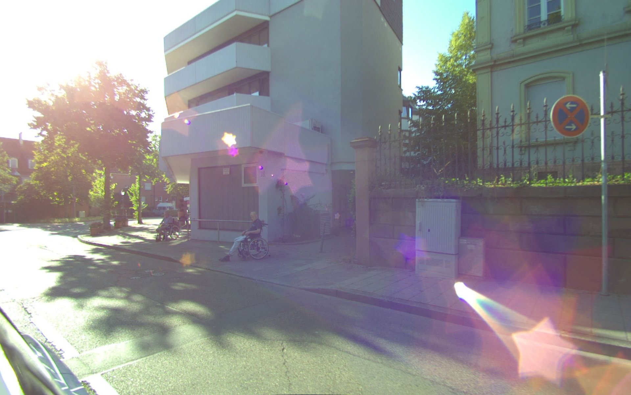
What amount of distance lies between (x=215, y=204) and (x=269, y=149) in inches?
145

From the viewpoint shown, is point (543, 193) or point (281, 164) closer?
point (543, 193)

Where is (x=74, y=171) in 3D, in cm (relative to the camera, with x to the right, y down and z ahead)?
(-2505, -256, 3472)

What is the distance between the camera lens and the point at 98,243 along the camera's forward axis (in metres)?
14.7

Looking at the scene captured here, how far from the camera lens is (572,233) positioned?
5193 mm

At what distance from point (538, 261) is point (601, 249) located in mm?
832

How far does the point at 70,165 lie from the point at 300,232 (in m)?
33.1

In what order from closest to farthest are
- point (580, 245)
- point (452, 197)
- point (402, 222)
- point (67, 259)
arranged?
1. point (580, 245)
2. point (452, 197)
3. point (402, 222)
4. point (67, 259)

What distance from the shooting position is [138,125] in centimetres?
1896

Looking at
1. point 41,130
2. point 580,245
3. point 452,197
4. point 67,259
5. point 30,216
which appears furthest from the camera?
point 30,216

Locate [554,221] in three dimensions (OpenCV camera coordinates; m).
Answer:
(3.97, 0.40, 5.33)

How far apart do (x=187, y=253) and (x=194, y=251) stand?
1.15 feet

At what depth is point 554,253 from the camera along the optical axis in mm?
5322

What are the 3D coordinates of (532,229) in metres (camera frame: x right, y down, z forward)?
(3.76, 0.54, 5.55)

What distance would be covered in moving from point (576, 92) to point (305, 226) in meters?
9.00

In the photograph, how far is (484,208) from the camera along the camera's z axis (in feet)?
19.7

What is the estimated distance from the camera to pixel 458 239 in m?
5.98

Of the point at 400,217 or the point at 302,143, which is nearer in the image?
the point at 400,217

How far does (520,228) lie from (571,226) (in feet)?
2.28

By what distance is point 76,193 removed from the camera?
112 feet

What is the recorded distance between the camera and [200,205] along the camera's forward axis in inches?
540

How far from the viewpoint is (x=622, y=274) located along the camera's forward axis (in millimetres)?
4783

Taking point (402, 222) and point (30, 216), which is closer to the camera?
point (402, 222)
